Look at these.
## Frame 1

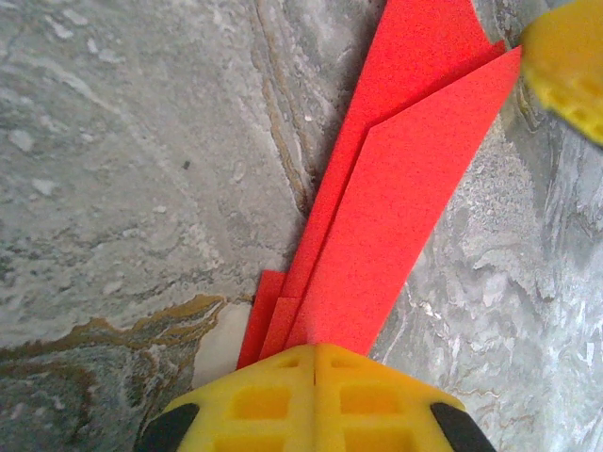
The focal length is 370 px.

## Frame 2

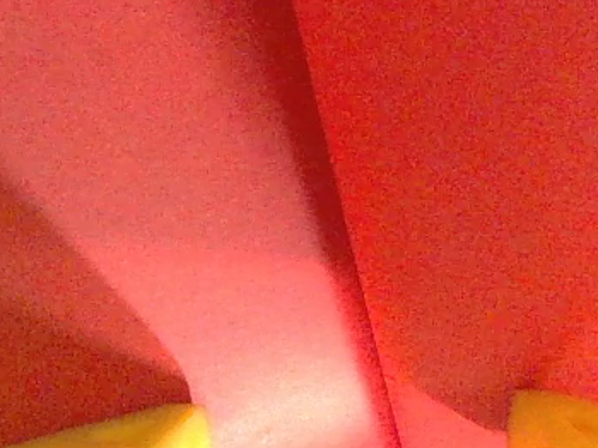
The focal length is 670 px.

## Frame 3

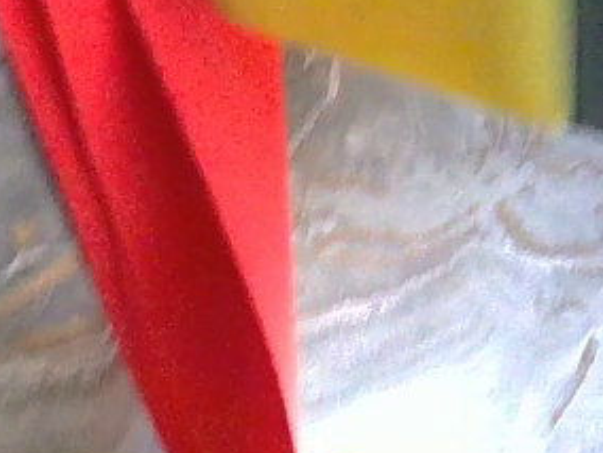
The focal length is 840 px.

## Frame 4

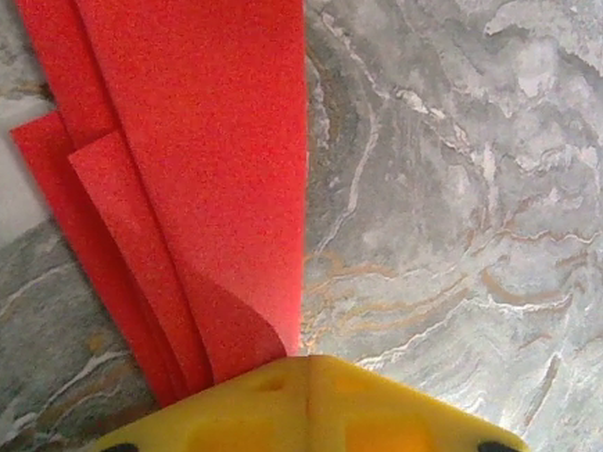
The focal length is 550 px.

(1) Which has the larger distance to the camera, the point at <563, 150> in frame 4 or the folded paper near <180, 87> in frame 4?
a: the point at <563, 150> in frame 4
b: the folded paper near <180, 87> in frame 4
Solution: a: the point at <563, 150> in frame 4
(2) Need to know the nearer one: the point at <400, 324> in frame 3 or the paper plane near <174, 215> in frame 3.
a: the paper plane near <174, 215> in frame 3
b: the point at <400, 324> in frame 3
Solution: a: the paper plane near <174, 215> in frame 3
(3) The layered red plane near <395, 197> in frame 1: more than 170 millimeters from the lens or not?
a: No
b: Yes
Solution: a: No
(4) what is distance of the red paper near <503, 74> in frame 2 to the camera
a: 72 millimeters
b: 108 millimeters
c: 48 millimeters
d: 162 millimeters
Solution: a: 72 millimeters
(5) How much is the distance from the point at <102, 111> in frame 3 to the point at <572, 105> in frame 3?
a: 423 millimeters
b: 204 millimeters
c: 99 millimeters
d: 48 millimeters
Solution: d: 48 millimeters
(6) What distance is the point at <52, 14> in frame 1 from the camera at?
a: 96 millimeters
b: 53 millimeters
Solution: b: 53 millimeters
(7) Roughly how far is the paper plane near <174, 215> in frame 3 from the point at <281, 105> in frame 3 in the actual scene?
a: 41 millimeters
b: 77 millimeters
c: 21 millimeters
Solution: c: 21 millimeters
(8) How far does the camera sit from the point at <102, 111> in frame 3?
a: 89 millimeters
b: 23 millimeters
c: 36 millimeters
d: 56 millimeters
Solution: a: 89 millimeters
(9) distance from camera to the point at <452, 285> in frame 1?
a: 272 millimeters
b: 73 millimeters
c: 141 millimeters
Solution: c: 141 millimeters
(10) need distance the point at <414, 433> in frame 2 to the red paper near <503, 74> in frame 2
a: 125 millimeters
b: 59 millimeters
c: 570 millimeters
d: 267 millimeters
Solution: b: 59 millimeters
